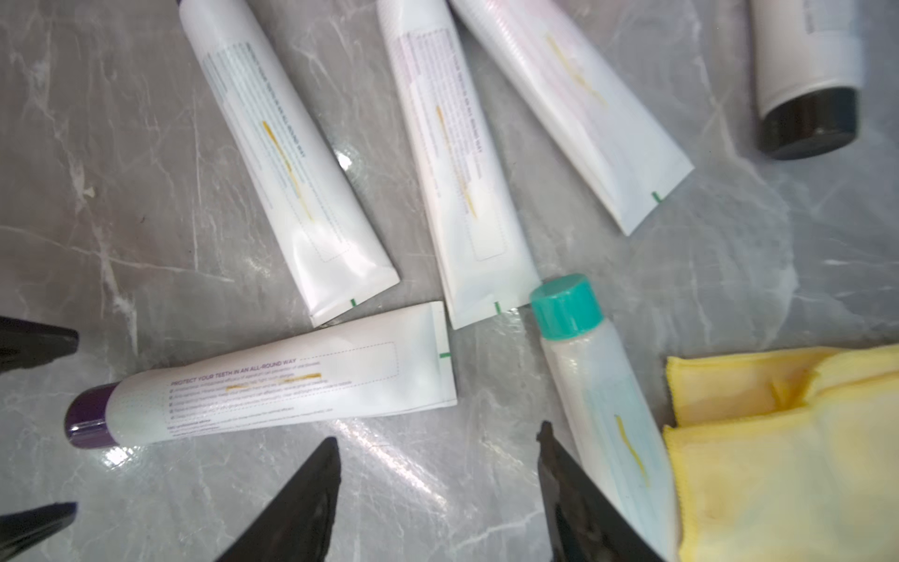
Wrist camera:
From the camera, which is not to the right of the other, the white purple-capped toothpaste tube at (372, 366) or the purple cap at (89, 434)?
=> the purple cap
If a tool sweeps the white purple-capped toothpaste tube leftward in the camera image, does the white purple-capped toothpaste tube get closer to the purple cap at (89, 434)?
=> yes
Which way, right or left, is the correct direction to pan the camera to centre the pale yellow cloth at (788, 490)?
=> right
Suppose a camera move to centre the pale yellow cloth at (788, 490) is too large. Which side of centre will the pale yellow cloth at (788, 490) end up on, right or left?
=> left
